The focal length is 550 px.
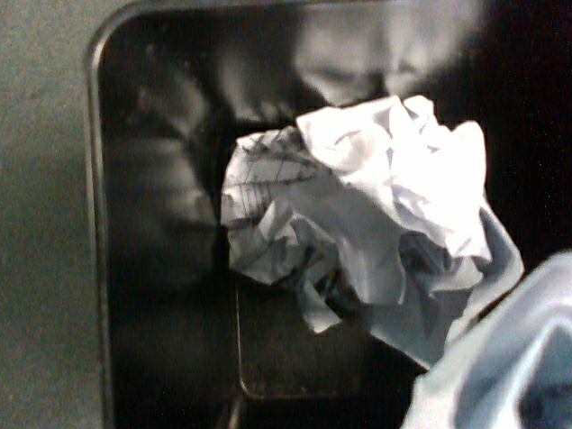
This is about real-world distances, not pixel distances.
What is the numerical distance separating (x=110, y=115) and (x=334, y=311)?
0.102 metres

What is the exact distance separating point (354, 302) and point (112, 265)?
10.2 centimetres

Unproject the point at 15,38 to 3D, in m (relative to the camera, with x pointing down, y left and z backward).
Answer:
(-0.065, 0.100, -0.204)

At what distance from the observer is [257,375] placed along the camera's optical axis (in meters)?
0.200

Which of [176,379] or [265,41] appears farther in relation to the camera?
[176,379]

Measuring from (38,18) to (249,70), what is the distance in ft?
0.462

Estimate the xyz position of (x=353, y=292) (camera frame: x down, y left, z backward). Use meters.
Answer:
(0.022, -0.019, -0.158)

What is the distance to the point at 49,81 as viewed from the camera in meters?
0.204

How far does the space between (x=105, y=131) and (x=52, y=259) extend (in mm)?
147

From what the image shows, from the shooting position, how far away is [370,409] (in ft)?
0.642

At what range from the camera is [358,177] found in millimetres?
112

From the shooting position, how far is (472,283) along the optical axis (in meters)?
0.123

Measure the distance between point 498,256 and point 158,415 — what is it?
7.6cm

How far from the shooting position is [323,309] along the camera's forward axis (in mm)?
157

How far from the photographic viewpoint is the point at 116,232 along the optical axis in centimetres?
7.6

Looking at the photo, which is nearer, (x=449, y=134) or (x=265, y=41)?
(x=265, y=41)

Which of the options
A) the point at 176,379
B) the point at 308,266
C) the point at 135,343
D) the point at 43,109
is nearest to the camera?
the point at 135,343

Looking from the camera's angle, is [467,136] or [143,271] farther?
[467,136]

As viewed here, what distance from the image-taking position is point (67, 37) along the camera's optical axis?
0.204m

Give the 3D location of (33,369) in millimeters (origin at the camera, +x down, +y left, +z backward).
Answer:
(57, 93, -204)

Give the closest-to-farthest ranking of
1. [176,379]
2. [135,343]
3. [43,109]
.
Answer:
[135,343], [176,379], [43,109]

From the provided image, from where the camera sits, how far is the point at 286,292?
0.200 meters

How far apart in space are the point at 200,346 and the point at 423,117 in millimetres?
77
